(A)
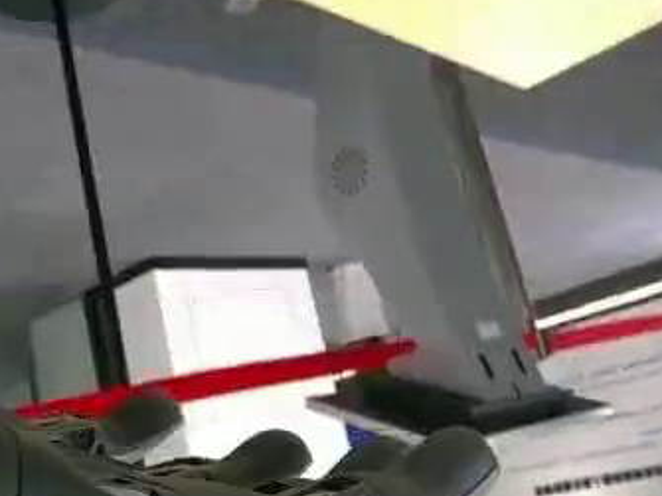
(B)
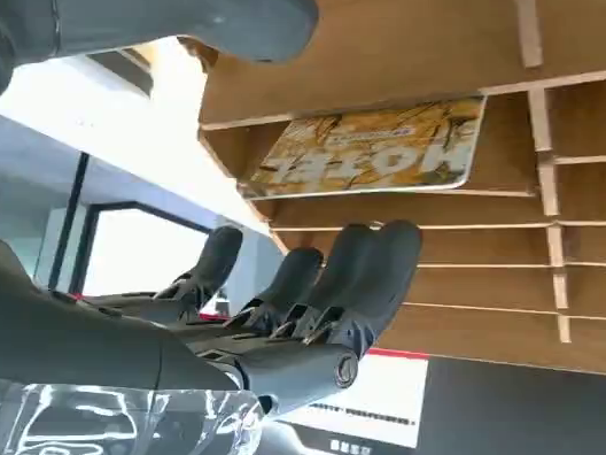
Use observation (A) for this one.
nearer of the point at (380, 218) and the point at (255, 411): point at (380, 218)
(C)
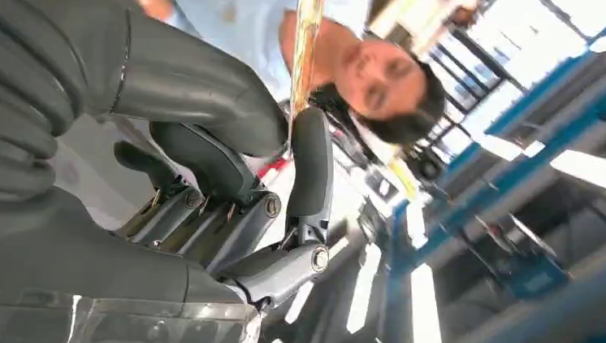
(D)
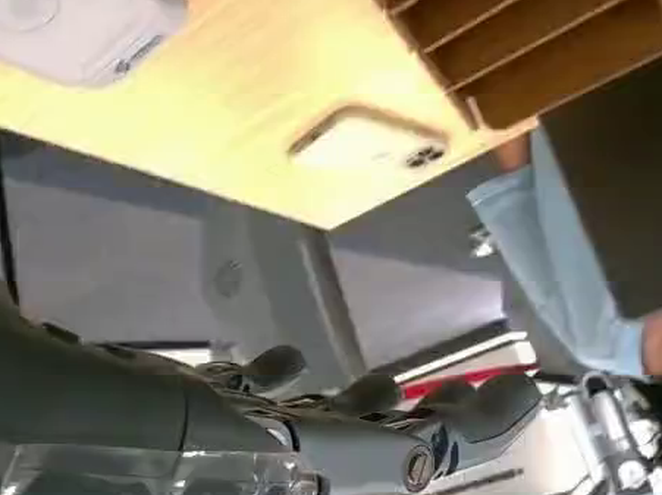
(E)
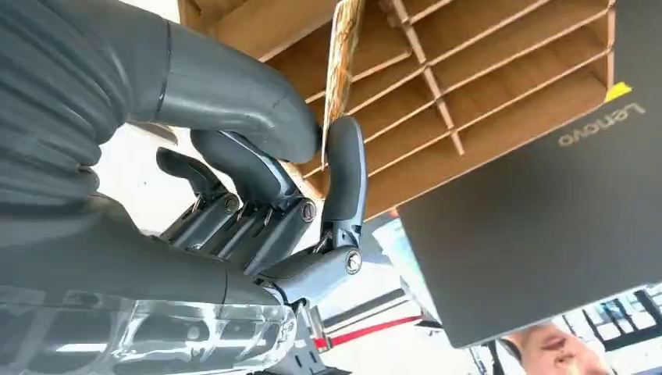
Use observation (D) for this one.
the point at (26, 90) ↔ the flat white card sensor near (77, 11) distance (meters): 0.10
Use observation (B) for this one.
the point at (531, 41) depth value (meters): 0.11
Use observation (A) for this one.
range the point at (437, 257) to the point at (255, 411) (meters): 2.14
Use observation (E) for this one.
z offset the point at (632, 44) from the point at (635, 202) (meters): 0.05
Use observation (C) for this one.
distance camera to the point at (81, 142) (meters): 1.30
